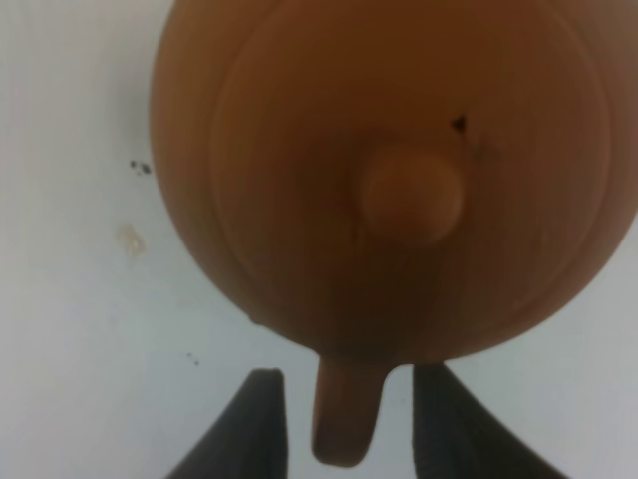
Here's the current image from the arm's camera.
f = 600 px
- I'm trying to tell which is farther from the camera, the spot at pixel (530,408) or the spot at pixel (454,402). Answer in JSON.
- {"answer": "spot at pixel (530,408)"}
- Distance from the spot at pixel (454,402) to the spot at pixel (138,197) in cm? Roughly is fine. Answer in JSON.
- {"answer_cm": 10}
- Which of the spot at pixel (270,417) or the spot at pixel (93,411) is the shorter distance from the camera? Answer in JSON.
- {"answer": "spot at pixel (270,417)"}
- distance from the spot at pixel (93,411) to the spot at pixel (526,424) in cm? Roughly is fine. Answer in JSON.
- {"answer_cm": 12}
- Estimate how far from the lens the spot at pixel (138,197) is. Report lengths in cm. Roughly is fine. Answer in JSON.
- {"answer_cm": 15}
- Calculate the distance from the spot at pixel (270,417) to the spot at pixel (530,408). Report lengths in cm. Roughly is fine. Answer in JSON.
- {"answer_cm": 9}
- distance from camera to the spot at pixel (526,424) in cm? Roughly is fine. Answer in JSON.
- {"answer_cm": 16}
